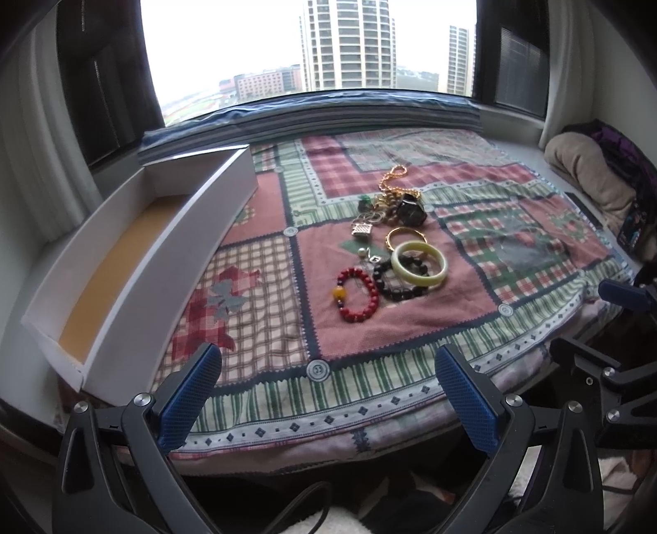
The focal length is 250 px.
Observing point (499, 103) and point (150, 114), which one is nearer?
point (150, 114)

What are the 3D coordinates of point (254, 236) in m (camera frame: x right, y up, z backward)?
(-0.120, 0.050, -0.403)

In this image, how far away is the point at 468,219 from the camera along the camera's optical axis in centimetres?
40.5

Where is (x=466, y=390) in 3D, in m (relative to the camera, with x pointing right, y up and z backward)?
(0.051, -0.045, -0.075)

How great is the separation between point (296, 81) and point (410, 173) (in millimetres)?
557

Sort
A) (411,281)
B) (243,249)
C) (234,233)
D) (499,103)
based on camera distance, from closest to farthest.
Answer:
1. (411,281)
2. (243,249)
3. (234,233)
4. (499,103)

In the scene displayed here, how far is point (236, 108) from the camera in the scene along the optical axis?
2.111 ft

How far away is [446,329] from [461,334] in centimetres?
2.0

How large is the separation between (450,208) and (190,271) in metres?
0.451

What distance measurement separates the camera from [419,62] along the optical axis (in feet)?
2.294

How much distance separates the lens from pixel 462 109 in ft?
2.308

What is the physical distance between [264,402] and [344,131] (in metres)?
0.743

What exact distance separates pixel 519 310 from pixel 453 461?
9.19 inches

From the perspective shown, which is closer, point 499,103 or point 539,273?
point 539,273

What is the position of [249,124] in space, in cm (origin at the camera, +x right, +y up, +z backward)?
(-23.2, 42.1, -64.3)

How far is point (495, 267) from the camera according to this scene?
1.056ft

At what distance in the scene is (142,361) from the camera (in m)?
0.223

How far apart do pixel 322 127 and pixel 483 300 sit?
650mm

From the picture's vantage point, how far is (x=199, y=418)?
0.671 ft

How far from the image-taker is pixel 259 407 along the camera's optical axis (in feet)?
0.678

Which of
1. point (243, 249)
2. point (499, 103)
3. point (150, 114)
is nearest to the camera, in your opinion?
point (243, 249)

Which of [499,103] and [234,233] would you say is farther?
[499,103]

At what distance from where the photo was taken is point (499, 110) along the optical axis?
0.754 meters
